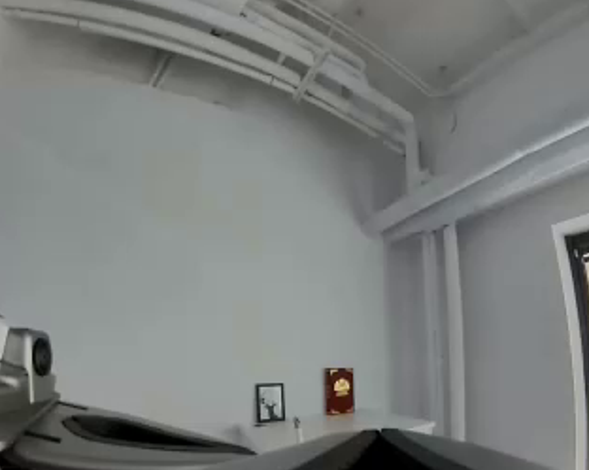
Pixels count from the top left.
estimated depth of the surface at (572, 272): 117 centimetres
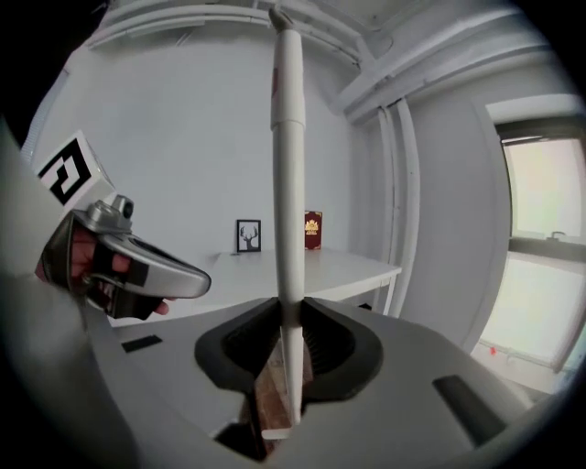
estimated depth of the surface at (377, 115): 99 centimetres
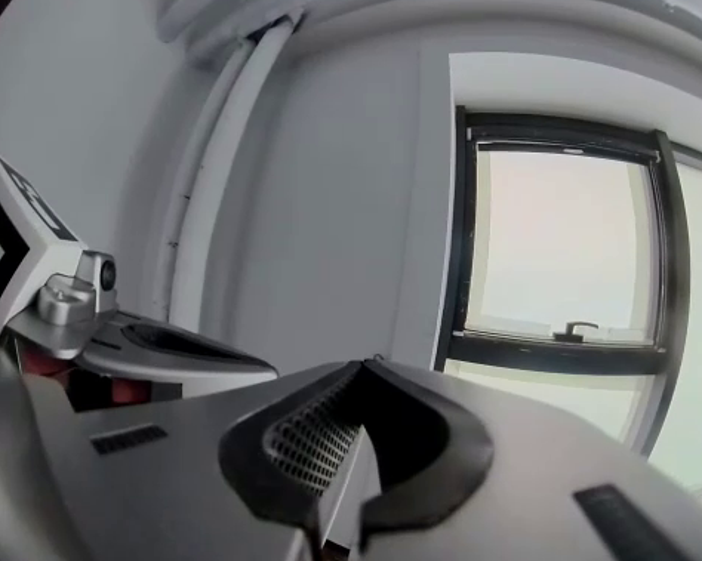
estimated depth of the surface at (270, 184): 72 centimetres
